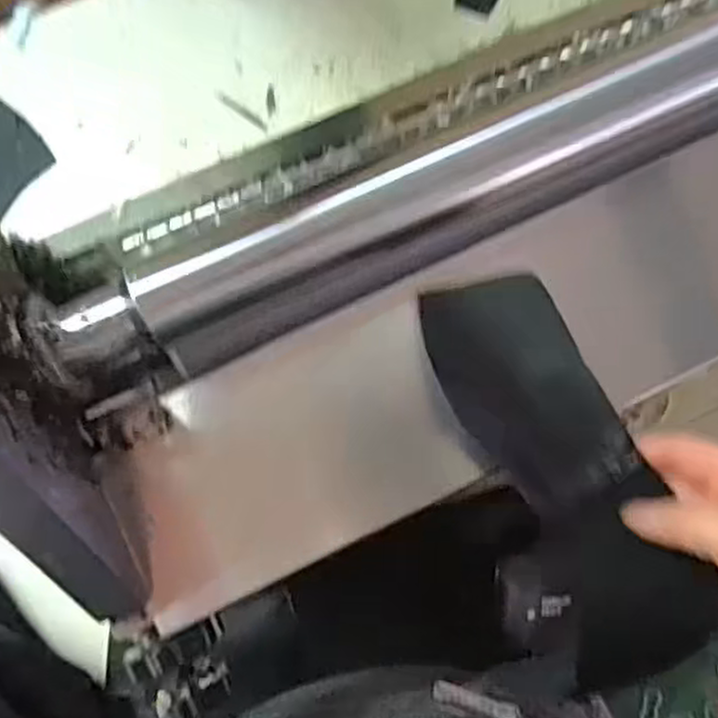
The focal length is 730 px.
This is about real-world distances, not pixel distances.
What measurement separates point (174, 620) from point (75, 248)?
199 mm

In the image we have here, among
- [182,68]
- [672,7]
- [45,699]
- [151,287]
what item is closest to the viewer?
[151,287]

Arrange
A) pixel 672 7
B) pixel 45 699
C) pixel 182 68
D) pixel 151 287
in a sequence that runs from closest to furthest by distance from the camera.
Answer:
1. pixel 151 287
2. pixel 672 7
3. pixel 45 699
4. pixel 182 68

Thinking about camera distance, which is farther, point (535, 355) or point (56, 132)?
point (56, 132)

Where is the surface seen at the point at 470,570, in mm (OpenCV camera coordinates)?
(76, 143, 491)

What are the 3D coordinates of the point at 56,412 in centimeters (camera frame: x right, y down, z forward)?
(-12.4, 2.2, 30.9)

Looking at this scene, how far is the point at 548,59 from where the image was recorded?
39.7 centimetres

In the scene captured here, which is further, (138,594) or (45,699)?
(45,699)

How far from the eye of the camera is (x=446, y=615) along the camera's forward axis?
0.49 metres

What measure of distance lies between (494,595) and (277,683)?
153 mm

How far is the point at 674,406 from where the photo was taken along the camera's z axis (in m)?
0.53

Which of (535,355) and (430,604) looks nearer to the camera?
(535,355)

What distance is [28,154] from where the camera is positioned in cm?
54.7

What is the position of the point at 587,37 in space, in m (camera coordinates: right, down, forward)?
(0.126, -0.177, 0.402)

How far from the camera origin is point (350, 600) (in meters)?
0.49

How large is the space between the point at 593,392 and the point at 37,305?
0.24 meters

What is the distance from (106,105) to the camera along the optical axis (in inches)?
21.67

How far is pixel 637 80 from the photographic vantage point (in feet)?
1.09

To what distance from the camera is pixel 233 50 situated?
0.55 metres

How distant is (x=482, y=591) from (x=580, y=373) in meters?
0.22

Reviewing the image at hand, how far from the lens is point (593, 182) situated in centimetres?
34.7

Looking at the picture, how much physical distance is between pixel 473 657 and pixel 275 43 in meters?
0.46
